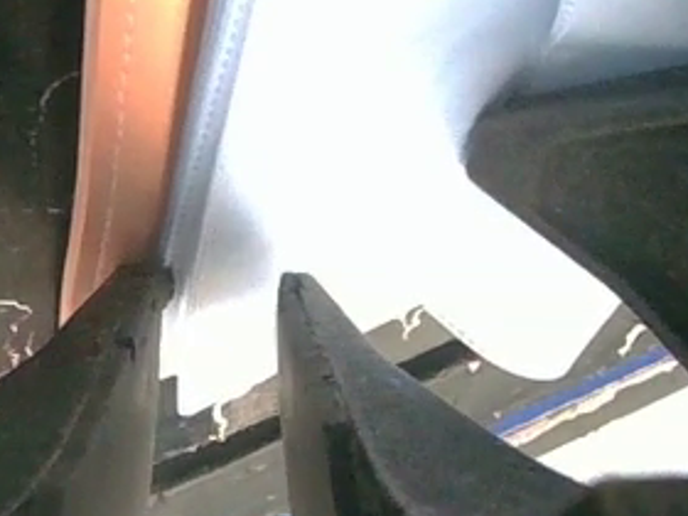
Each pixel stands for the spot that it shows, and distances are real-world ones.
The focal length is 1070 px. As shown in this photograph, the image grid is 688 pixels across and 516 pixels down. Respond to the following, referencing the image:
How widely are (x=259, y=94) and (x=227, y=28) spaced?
0.046 feet

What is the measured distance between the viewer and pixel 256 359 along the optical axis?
18.3cm

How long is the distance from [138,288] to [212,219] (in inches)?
0.53

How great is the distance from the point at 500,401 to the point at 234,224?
0.196m

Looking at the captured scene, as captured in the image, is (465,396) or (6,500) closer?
(6,500)

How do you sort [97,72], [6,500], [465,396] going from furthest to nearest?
[465,396] → [97,72] → [6,500]

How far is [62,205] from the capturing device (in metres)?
0.132

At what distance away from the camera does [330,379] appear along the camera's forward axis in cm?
10.1

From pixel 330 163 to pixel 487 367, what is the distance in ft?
0.529

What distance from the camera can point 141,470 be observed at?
12.4cm

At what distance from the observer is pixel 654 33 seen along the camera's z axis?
129 mm

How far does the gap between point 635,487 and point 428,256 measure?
5.69 inches

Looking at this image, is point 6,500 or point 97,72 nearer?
point 6,500

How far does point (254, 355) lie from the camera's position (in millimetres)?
181

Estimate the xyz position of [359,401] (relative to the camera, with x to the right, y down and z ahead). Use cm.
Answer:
(0.1, 1.2, 9.6)

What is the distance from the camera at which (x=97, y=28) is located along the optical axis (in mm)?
99

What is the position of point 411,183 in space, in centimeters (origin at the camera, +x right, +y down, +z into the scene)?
(0.9, -1.1, 15.7)

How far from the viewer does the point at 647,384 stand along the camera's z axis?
382 mm

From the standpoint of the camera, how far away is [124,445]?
10.5cm

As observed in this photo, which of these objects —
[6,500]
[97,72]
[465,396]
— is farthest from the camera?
[465,396]

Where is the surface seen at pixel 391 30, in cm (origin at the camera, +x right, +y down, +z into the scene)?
(0.5, -2.6, 12.2)

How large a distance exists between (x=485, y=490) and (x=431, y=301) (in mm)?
112
